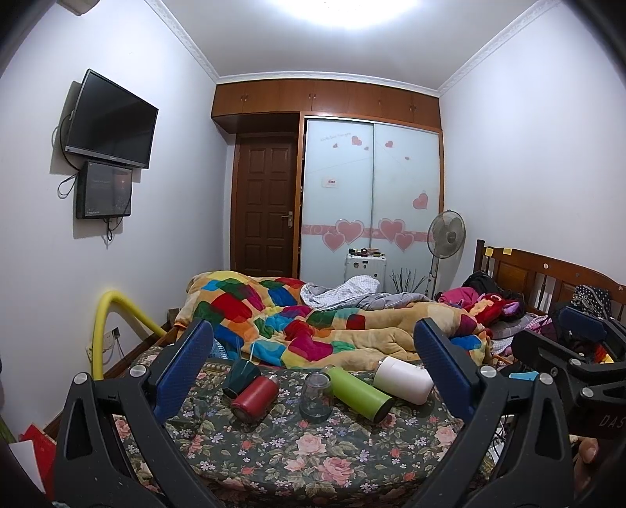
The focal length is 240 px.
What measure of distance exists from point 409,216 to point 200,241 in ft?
7.207

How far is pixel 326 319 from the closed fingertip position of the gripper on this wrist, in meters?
0.942

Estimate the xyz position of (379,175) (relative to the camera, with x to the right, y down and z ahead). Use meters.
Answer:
(0.669, -0.775, 2.298)

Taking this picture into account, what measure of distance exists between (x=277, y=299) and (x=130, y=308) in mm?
964

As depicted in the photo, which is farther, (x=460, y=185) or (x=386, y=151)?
(x=386, y=151)

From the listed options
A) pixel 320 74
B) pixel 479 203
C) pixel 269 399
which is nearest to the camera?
pixel 269 399

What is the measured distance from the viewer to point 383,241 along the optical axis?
238.7cm

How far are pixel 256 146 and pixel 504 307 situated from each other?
121.81 inches

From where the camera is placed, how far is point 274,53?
5.550 ft

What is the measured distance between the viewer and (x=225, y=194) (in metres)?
2.949

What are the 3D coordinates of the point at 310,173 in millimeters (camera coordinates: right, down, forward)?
(-37, -783, 2325)

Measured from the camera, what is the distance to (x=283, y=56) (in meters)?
1.769

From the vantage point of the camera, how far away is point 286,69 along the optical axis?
6.660 ft

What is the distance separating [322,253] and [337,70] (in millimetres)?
1999

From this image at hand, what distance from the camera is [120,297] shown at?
1069 mm

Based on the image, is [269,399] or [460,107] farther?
[460,107]

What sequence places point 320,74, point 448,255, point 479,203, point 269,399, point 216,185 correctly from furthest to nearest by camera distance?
point 216,185 > point 320,74 > point 448,255 > point 479,203 > point 269,399

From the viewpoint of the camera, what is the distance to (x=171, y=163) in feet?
5.377

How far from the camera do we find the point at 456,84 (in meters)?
1.672

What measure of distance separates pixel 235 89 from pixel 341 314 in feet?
8.461

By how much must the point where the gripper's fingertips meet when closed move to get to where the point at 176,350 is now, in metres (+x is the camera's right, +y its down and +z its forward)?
(-0.055, 0.005, -0.051)

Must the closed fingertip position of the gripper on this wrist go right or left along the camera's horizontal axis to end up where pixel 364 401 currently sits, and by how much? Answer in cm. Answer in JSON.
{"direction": "right", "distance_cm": 10.1}

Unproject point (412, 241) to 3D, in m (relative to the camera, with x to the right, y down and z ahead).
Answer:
(1.028, -0.107, 2.372)

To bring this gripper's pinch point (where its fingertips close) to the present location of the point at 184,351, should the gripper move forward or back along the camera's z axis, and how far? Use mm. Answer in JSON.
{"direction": "back", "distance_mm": 50}

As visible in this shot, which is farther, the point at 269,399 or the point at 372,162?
the point at 372,162

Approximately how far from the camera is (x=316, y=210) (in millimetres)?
2379

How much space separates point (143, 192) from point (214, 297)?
40.44 inches
